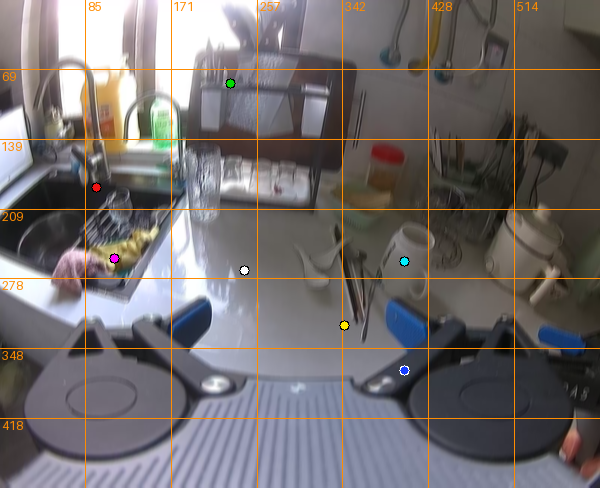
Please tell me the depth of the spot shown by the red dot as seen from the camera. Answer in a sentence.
The camera sees the spot shown by the red dot at a depth of 28.6 inches.

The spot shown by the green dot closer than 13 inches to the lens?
no

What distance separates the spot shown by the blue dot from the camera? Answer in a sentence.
The camera sees the spot shown by the blue dot at a depth of 2.5 inches.

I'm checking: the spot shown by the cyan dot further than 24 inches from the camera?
no

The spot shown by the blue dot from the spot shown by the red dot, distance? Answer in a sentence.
A string stretched from the spot shown by the blue dot to the spot shown by the red dot would measure 38.3 inches.

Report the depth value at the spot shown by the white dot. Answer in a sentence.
The spot shown by the white dot is at a depth of 21.0 inches.

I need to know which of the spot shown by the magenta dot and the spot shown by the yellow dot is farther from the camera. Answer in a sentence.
Measured from the camera, the farther of the spot shown by the magenta dot and the spot shown by the yellow dot is the spot shown by the magenta dot.

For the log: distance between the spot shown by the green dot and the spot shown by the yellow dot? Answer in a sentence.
A string stretched from the spot shown by the green dot to the spot shown by the yellow dot would measure 21.3 inches.

